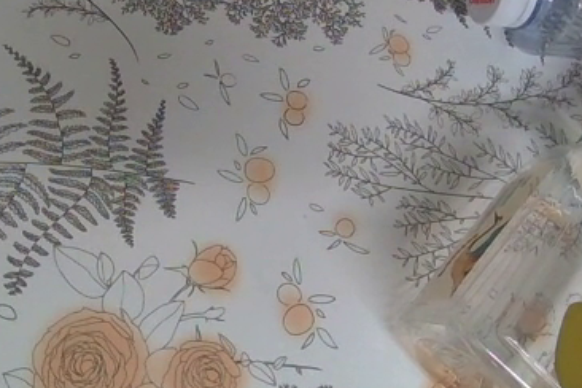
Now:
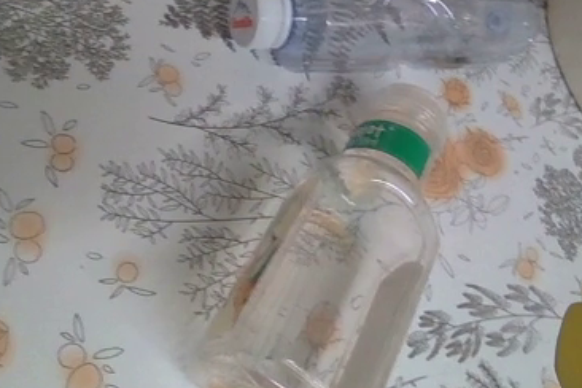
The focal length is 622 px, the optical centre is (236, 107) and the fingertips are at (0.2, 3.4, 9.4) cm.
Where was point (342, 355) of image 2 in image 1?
[552, 351]
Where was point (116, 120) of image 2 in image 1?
[346, 83]
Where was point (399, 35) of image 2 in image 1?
out of view
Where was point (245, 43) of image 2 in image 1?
[482, 20]
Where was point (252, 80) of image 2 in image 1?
[482, 58]
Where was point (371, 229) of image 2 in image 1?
out of view
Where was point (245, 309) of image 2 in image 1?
[464, 281]
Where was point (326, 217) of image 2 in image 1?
[549, 207]
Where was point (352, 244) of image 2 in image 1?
[574, 239]
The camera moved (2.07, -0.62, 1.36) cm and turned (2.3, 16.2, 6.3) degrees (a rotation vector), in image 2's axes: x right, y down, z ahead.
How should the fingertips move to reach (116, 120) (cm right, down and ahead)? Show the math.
Same point in image 1: (346, 83)
Lens distortion: small
Without the rotation = (346, 83) rotated by (-2.3, -16.2, -6.3) degrees = (167, 106)
Disparity in x = 167 − 116 = 51 px
Pixels from centre = 167 − 236 = -69 px
Depth = (focal length × move right − pixels from centre × move ahead) / disparity = (622 × 2.07 − (-69) × 1.36) / 51 = (1287.54 − (-93.84)) / 51 = 1381.38 / 51 = 27.1 cm
Right of the camera = (x − centre x) × depth / focal length = (116 − 236) × 27.1 / 622 = -5.2 cm
Down from the camera = (y − centre y) × depth / focal length = (120 − 107) × 27.1 / 622 = 0.6 cm
From the fingertips = (right, down, depth) − fingertips = (-5.2, 0.6, 27.1) − (0.2, 3.4, 9.4) = (-5.4, -2.8, 17.7) cm
Between the fingers? no
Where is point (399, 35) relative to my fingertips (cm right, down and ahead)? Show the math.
Same point in image 1: out of view, so can't triangulate
Depth ≈ 31.2 cm
Right of the camera = (x − centre x) × depth / focal length = (399 − 236) × 31.2 / 622 = 8.2 cm
Down from the camera = (y − centre y) × depth / focal length = (35 − 107) × 31.2 / 622 = -3.6 cm
From the fingertips = (right, down, depth) − fingertips = (8.2, -3.6, 31.2) − (0.2, 3.4, 9.4) = (8.0, -7.0, 21.8) cm
Between the fingers? no
